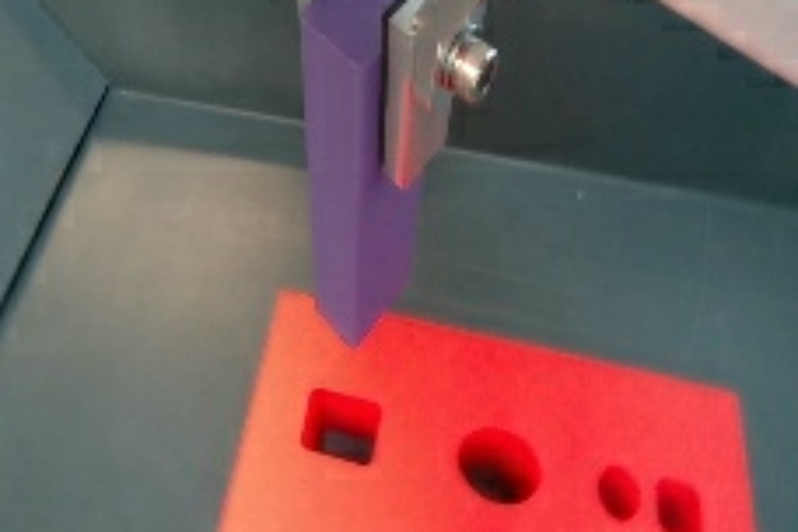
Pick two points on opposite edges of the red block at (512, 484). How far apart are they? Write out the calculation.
Physical span ≈ 23.1 cm
Edges: (232, 484), (747, 484)
Span in pixels = 747 − 232 = 515 px
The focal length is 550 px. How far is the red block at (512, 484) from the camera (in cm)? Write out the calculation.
Distance from the camera = focal length × physical span ÷ span in pixels = 550 × 23.1 ÷ 515 = 24.7 cm
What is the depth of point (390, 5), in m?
0.128
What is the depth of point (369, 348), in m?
0.280
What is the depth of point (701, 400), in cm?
25.6
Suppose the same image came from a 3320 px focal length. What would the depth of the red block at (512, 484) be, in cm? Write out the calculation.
Distance from the camera = focal length × physical span ÷ span in pixels = 3320 × 23.1 ÷ 515 = 148.9 cm
